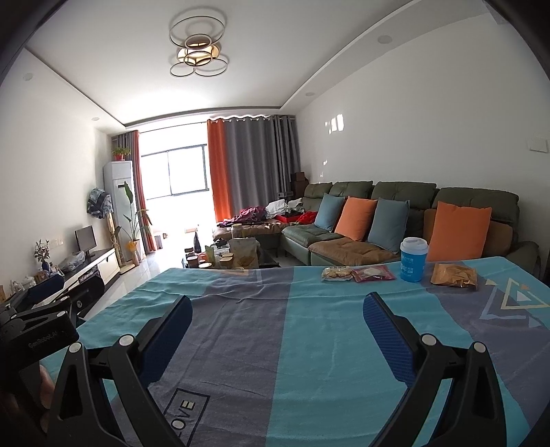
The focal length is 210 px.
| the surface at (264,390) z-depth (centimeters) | 17.0 |
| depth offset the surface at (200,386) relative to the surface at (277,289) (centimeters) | -21.4 |
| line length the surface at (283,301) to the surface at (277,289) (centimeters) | 4.3 |
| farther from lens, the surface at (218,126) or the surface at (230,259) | surface at (218,126) |
